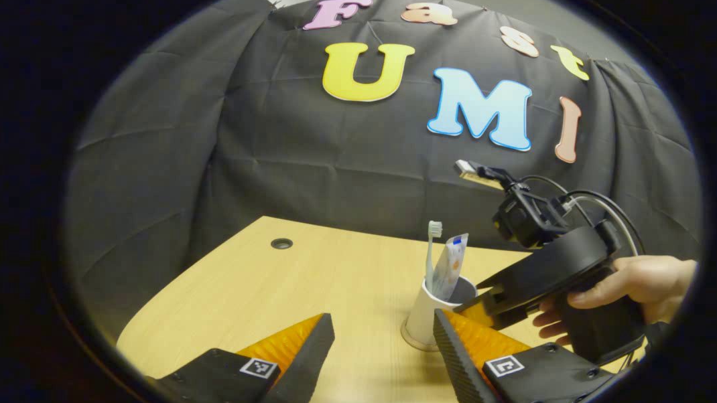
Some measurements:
[request] How far from the camera would you say pixel (324,258) is (centimetres)?
[reply] 50.6
[request] How far away from the viewer does pixel (420,204) sit (centimetres)?
[reply] 75.7
[request] Work out how far pixel (429,292) is from the camera's viewpoint. I need it in centimetres.
[reply] 27.3
[request] checking depth order, pixel (364,317) or pixel (276,223) nearer the camera?
[reply] pixel (364,317)
[request] What's the z-distance of pixel (443,65) from the camera (centimetres)?
[reply] 64.5
